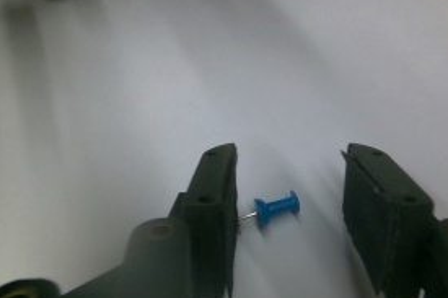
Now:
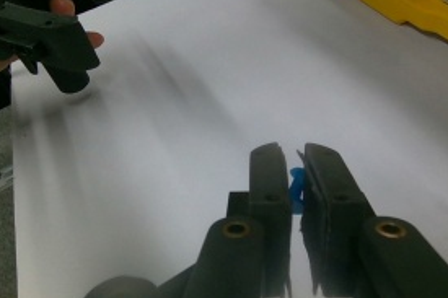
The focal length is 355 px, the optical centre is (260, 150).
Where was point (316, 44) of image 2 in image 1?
out of view
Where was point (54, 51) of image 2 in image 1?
moved
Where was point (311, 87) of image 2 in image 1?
[437, 2]
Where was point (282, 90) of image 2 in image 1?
[389, 3]
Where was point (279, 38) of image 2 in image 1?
out of view
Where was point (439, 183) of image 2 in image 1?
out of view
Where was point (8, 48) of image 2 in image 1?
out of view
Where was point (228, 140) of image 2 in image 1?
[304, 73]
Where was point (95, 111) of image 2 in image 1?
[85, 12]
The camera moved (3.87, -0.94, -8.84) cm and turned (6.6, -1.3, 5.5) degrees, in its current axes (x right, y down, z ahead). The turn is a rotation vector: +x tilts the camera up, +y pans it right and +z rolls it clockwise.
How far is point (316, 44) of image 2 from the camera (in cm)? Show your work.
Same point in image 1: out of view, so can't triangulate
Depth ≈ 27.1 cm
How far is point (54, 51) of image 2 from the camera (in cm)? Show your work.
Same point in image 1: it moved, so can't triangulate
Depth ≈ 14.5 cm
